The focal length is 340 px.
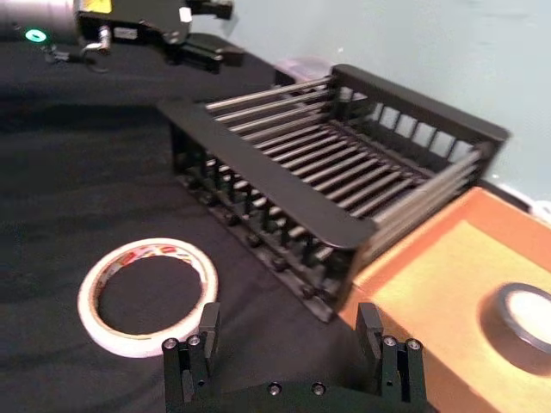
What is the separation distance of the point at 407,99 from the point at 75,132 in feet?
1.269

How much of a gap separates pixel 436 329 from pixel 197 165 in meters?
0.251

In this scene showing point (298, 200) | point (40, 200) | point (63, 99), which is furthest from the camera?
point (63, 99)

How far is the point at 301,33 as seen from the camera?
605 millimetres

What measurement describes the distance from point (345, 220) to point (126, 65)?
0.568 metres

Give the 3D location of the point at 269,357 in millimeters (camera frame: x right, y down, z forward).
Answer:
(-5, 94, 218)

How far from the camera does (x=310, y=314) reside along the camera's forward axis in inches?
9.69

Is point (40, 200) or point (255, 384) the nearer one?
point (255, 384)

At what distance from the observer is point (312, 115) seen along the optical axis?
437mm

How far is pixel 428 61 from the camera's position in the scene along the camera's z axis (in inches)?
17.24

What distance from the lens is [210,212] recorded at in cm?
31.7

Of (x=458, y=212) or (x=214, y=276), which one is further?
(x=458, y=212)

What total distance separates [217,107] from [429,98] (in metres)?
0.232

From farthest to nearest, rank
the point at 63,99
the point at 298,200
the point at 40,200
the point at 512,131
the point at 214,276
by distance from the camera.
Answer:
1. the point at 63,99
2. the point at 512,131
3. the point at 40,200
4. the point at 214,276
5. the point at 298,200

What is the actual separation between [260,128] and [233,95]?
0.189m

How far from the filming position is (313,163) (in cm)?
37.9

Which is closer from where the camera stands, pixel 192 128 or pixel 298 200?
pixel 298 200

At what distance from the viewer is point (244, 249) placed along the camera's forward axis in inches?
11.33

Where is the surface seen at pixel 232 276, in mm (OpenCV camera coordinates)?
(-35, 51, 264)

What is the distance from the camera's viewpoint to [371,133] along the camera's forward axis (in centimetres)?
42.7

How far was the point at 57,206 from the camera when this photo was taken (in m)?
0.301

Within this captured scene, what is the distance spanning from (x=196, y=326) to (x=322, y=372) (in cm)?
8.5

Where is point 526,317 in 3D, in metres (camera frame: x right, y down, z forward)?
(0.173, 0.074, 0.233)
